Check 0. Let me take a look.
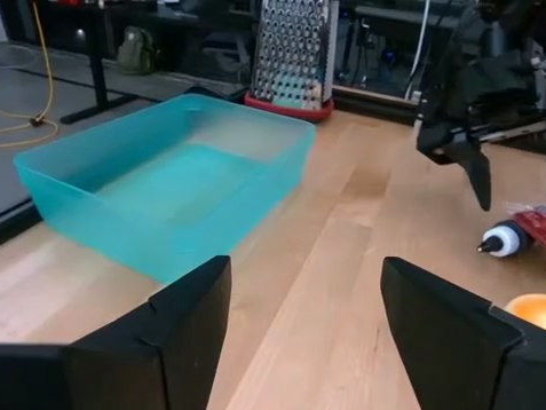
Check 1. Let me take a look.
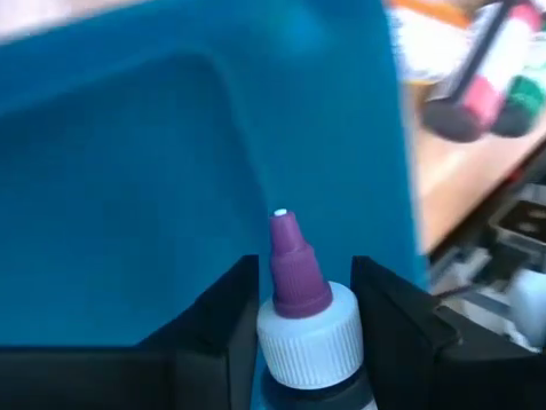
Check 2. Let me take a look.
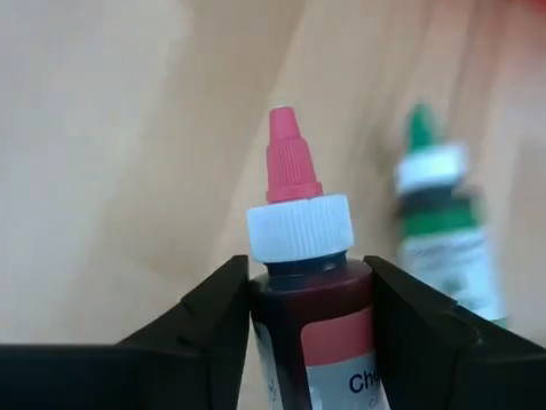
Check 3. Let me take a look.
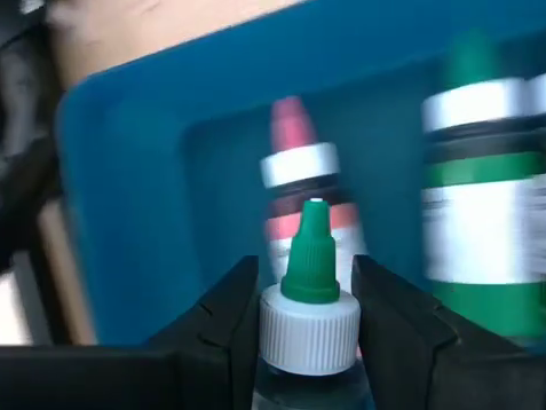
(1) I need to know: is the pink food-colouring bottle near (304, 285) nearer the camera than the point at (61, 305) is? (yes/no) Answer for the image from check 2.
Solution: Yes.
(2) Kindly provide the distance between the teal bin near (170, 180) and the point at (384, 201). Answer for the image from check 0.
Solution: About 25.3 cm.
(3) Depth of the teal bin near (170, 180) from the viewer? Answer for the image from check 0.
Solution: About 42.7 cm.
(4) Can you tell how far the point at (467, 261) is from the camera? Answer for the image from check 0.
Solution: About 36.0 cm.
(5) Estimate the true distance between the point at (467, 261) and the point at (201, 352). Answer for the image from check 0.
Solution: About 35.0 cm.
